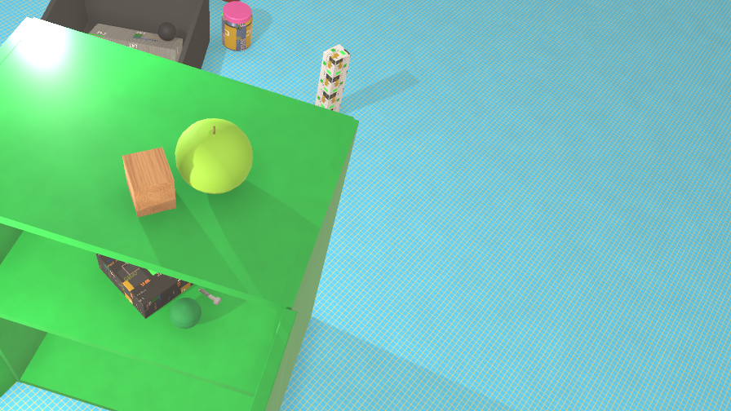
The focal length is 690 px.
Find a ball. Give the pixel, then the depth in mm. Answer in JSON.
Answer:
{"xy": [166, 31], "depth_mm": 1546}

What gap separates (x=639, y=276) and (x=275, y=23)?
107.3 cm

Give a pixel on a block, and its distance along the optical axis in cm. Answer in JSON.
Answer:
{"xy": [149, 181], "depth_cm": 70.5}

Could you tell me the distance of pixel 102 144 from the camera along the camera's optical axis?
2.572ft

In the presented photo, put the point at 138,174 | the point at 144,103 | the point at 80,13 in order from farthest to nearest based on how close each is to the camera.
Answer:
the point at 80,13, the point at 144,103, the point at 138,174

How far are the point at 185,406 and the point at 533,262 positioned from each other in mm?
771

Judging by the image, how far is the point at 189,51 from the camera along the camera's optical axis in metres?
1.470

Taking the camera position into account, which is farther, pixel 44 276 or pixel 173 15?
pixel 173 15

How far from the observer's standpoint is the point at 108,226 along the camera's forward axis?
726 millimetres

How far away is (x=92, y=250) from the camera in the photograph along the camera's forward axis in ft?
2.362

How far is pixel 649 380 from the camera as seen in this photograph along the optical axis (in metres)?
1.375

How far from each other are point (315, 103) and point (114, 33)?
0.473m

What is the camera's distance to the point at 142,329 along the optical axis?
37.58 inches

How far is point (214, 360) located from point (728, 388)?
1052 mm

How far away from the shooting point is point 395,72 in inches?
69.03

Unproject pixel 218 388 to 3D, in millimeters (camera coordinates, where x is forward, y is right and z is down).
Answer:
(1203, -256, 318)

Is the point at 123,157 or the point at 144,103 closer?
the point at 123,157

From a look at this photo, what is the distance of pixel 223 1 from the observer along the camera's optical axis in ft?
5.892

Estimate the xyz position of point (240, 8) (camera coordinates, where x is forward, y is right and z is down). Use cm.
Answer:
(164.0, -29.6, -46.6)

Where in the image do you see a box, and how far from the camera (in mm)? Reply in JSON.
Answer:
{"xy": [332, 77], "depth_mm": 1500}
